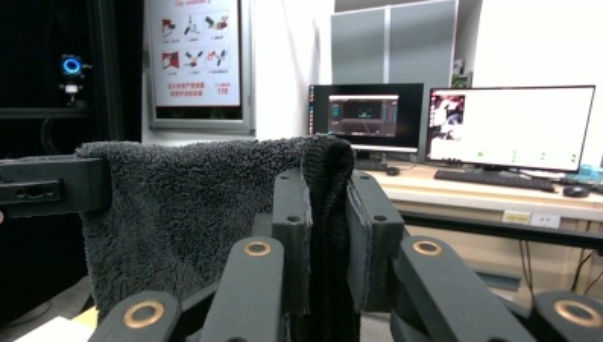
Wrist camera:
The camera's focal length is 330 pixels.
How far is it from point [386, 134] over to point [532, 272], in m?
0.872
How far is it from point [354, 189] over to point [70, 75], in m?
1.685
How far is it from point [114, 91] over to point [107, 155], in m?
1.532
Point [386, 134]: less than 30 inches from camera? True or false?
False.
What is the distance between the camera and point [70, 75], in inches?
54.4
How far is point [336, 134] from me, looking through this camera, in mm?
1864
